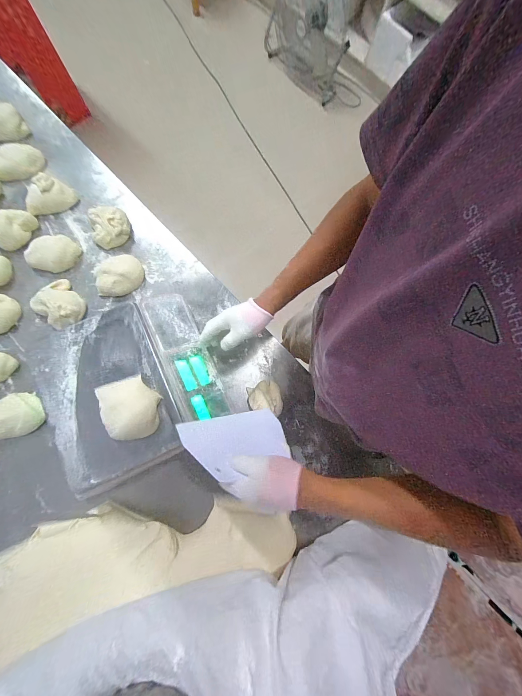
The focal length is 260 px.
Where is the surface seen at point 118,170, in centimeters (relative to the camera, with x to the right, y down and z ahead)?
(-122.9, -153.2, 221.2)

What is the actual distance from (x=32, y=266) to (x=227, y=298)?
49.7 cm

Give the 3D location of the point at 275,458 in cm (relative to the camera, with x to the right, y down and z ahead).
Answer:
(2.2, 16.6, 38.4)

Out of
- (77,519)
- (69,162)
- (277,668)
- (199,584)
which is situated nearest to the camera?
(277,668)

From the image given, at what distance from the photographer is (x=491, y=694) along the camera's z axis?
3.511 ft

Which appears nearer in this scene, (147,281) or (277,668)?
(277,668)

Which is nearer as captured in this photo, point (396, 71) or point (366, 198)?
point (366, 198)

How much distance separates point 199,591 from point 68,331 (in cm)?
55.3

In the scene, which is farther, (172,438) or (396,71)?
(396,71)

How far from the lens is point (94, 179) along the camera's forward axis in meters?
0.707

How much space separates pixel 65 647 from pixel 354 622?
0.501 m

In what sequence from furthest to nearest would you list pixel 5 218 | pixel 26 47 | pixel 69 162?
pixel 26 47 > pixel 69 162 > pixel 5 218

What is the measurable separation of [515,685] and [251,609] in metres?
1.660

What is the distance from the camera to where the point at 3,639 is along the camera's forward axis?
0.468m

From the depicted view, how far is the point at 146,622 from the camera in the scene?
437 millimetres

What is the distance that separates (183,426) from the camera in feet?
1.395

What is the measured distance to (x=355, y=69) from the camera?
1641 millimetres

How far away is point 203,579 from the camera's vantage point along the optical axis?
1.603 ft

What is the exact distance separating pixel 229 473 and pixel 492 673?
1730mm

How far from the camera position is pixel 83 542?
51.6cm

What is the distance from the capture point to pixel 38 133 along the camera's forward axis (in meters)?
0.759

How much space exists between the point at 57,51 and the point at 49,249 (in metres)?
2.091

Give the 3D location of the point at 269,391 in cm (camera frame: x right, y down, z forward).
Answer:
(2.0, 10.2, 60.1)
